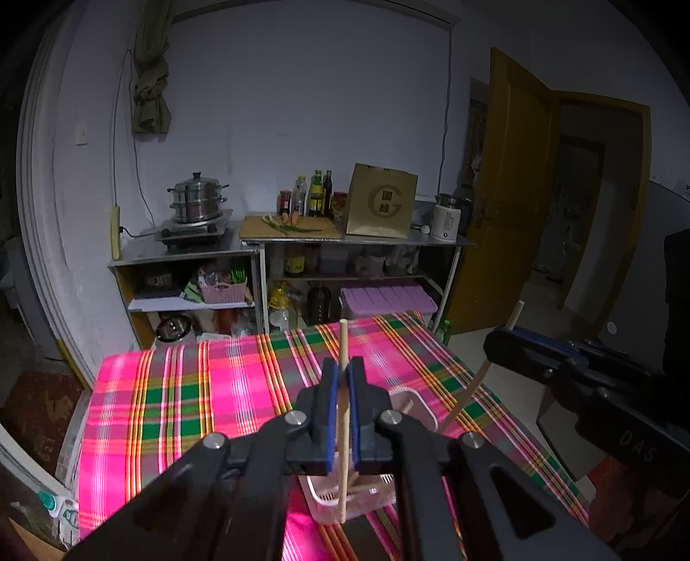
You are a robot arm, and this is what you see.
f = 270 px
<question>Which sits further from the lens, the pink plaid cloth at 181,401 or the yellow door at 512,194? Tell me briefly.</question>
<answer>the yellow door</answer>
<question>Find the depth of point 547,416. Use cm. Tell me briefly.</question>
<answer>Close to 104.1 cm.</answer>
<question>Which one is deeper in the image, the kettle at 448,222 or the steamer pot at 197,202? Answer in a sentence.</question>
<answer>The more distant is the kettle.</answer>
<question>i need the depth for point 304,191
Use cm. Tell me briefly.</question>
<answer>Around 139.1 cm.</answer>
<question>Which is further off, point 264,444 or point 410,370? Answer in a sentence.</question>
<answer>Point 410,370, it's more distant.</answer>
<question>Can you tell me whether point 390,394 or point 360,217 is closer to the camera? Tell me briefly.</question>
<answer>Looks like point 390,394.</answer>
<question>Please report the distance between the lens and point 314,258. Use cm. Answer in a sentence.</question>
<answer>Its depth is about 150.2 cm.</answer>
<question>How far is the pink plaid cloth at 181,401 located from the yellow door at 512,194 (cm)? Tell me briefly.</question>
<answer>About 184.6 cm.</answer>
